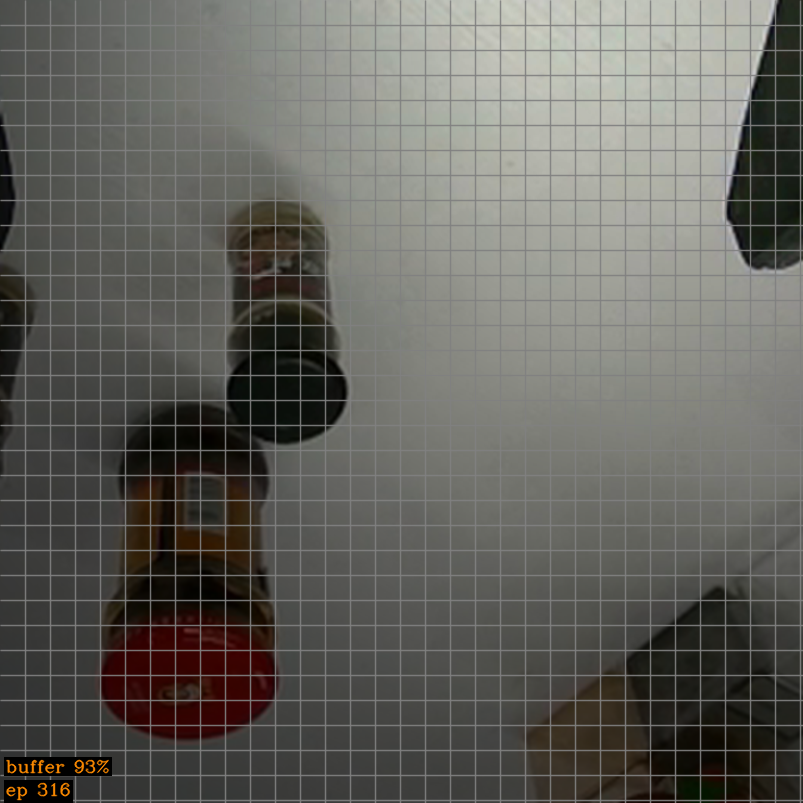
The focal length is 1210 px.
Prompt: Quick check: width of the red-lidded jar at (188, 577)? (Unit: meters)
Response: 0.056 m

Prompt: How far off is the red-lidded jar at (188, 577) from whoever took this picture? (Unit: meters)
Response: 0.446 m

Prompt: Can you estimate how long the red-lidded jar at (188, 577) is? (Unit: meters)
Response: 0.141 m

